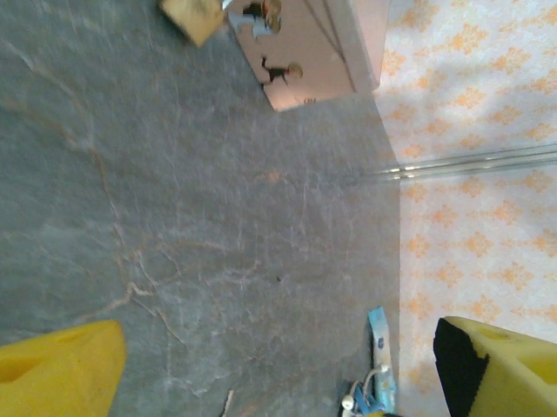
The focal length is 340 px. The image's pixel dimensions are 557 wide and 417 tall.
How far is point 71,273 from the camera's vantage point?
0.132m

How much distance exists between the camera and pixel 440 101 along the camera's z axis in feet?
2.213

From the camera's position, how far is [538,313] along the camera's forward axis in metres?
0.652

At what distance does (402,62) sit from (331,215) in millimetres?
383

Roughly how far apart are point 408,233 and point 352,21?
2.311 feet

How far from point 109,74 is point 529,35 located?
64.1cm

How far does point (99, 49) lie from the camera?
0.491 feet

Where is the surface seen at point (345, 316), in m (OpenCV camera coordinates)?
(0.086, 0.129, 0.409)

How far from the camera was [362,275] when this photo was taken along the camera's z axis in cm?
48.3

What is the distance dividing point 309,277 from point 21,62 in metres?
0.266

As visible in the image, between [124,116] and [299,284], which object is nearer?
[124,116]

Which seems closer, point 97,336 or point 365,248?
point 97,336

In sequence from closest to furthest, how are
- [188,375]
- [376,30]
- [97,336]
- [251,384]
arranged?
[97,336], [188,375], [251,384], [376,30]

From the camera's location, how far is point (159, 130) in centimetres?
17.7

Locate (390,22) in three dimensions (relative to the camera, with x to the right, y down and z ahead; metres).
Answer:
(0.185, -0.299, 0.540)

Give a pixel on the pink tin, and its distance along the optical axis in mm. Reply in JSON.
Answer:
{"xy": [313, 52], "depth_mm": 237}

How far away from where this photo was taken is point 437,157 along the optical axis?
83.9cm

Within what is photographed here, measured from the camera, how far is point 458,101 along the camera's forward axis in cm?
66.9
